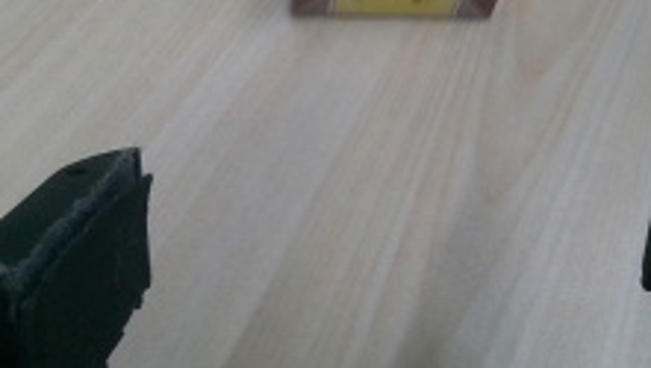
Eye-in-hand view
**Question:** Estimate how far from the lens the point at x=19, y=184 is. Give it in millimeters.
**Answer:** Around 146mm.

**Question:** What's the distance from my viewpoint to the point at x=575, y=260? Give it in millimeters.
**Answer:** Around 148mm.

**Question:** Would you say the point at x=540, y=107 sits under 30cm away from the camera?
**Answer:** Yep.

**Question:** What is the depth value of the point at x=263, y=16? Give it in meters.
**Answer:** Around 0.177m.

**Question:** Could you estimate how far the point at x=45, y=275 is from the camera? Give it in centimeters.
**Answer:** Around 6.8cm.

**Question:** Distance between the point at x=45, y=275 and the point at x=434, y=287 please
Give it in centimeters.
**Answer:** Around 9.3cm.

